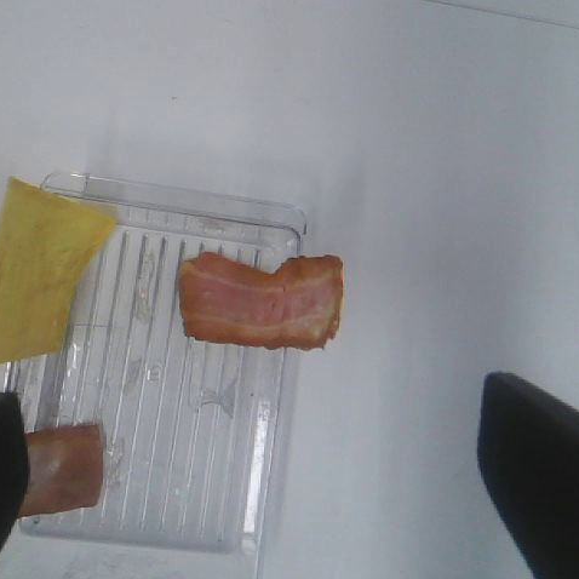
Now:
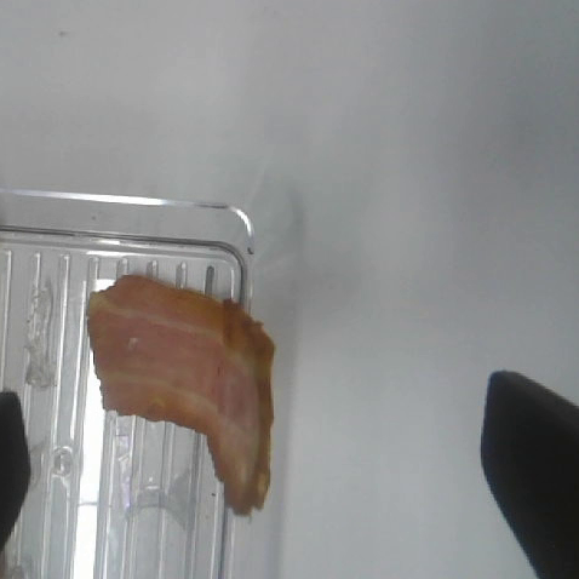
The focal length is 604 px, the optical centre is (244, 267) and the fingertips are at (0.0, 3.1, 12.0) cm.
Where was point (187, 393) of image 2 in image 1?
[243, 326]
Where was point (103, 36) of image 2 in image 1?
[200, 101]
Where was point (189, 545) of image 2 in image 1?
[234, 427]
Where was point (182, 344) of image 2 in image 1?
[240, 297]
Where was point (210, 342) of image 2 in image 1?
[260, 294]
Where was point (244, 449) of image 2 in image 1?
[316, 321]
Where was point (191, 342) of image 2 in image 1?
[247, 295]
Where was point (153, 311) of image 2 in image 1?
[221, 276]
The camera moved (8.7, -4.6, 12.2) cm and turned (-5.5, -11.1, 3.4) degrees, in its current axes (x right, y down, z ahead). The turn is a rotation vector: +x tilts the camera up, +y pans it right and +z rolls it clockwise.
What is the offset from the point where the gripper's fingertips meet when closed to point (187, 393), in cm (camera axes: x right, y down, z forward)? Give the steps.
Match in image 1: (243, 326)
Lens distortion: small
Corrected for the turn = (243, 326) rotated by (5.5, 11.1, -3.4) degrees = (363, 265)
Disparity in x = 363 − 187 = 176 px
Pixels from centre = 363 − 244 = 119 px
Depth = (focal length × move right − pixels from centre × move ahead) / disparity = (604 × 8.7 − 119 × 12.2) / 176 = (5254.8 − 1451.8) / 176 = 3803 / 176 = 21.6 cm
Right of the camera = (x − centre x) × depth / focal length = (187 − 244) × 21.6 / 604 = -2.0 cm
Down from the camera = (y − centre y) × depth / focal length = (393 − 267) × 21.6 / 604 = 4.5 cm
Offset = (right, down, depth) − fingertips = (-2.0, 4.5, 21.6) − (0.0, 3.1, 12.0) = (-2.0, 1.4, 9.6) cm
Would closing now pinch that exact spot? no
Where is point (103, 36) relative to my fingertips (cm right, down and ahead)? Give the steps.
Match in image 1: (200, 101)
Lens distortion: small
Corrected for the turn = (200, 101) rotated by (5.5, 11.1, -3.4) degrees = (306, 35)
Disparity in x = 306 − 103 = 203 px
Pixels from centre = 306 − 244 = 62 px
Depth = (focal length × move right − pixels from centre × move ahead) / disparity = (604 × 8.7 − 62 × 12.2) / 203 = (5254.8 − 756.4) / 203 = 4498.4 / 203 = 22.2 cm
Right of the camera ≈ -5.1 cm
Down from the camera ≈ -8.3 cm
Offset = (right, down, depth) − fingertips = (-5.1, -8.3, 22.2) − (0.0, 3.1, 12.0) = (-5.1, -11.4, 10.2) cm
Would closing now pinch that exact spot? no
